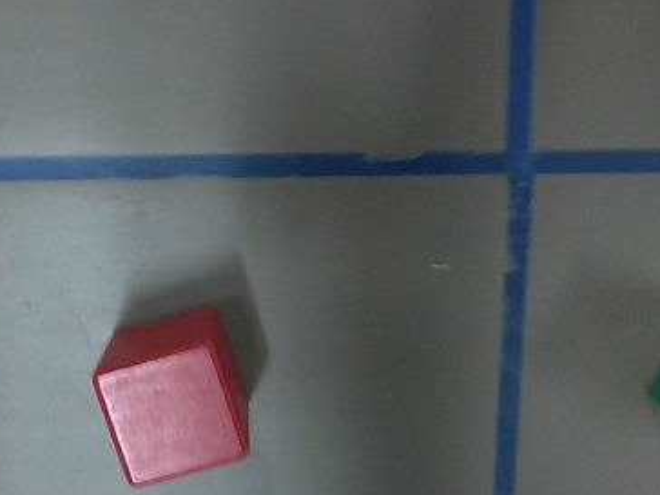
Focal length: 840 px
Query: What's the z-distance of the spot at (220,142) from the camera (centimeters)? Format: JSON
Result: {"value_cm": 31}
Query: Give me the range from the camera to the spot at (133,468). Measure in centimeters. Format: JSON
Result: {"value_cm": 30}
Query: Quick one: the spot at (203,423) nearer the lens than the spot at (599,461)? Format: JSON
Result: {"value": true}
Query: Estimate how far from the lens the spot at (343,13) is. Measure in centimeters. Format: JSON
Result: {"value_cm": 31}
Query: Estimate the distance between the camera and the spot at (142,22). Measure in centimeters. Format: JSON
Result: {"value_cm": 30}
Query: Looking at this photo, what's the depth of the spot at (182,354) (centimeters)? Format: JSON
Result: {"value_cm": 30}
